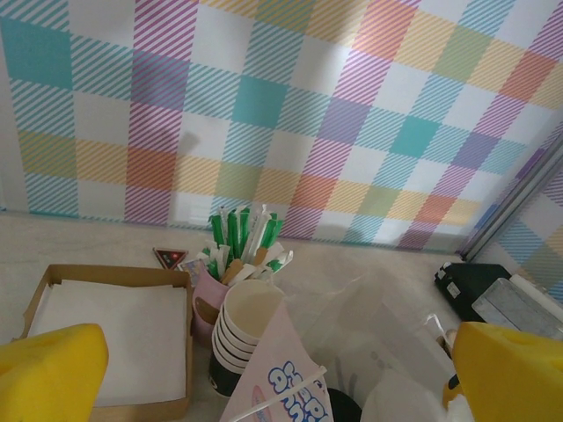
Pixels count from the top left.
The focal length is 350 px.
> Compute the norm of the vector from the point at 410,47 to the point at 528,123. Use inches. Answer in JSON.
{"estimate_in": 15.0}
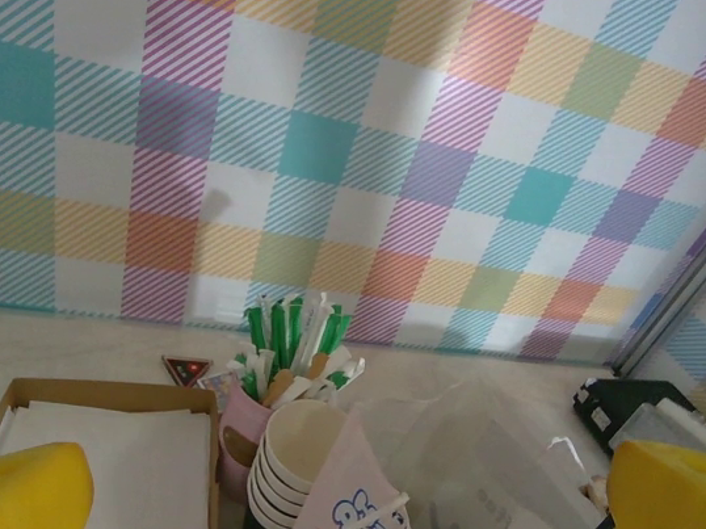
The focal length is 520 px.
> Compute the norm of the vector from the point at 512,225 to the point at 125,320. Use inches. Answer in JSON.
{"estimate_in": 23.5}
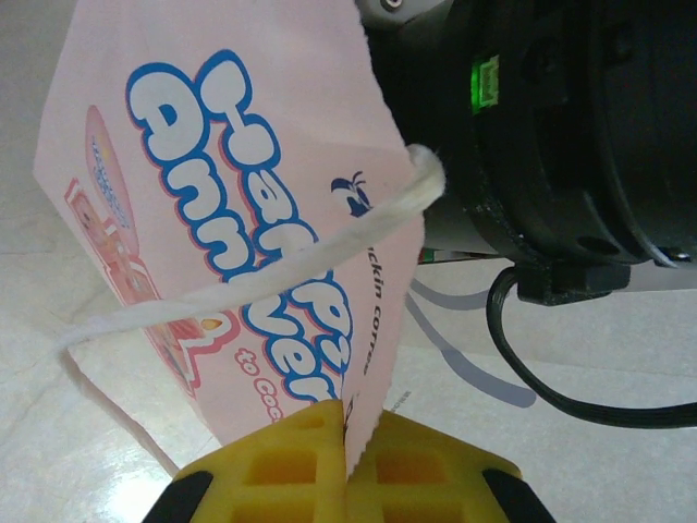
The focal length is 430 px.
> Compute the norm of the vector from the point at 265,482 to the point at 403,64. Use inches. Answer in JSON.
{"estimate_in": 3.3}
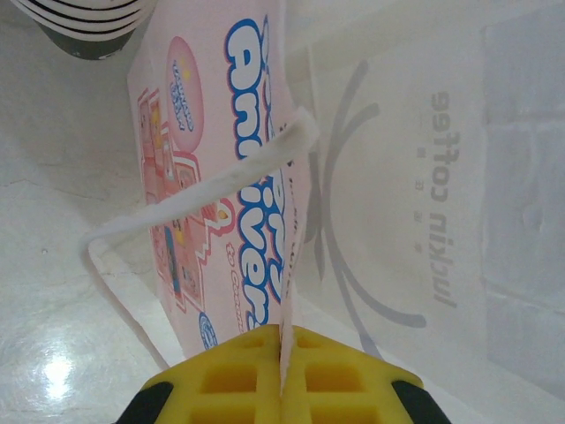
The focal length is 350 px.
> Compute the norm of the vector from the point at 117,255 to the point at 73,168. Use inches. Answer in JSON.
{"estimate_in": 3.3}
